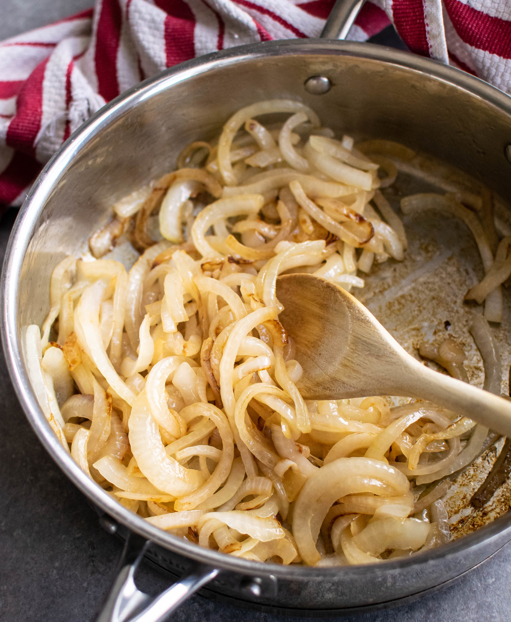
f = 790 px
length estimate for the translucent onion slice near (284,181):
7.4 cm
the pile of onions in pan - width:
23.6 cm
nearer of the pile of onions in pan and the translucent onion slice near (284,181):
the pile of onions in pan
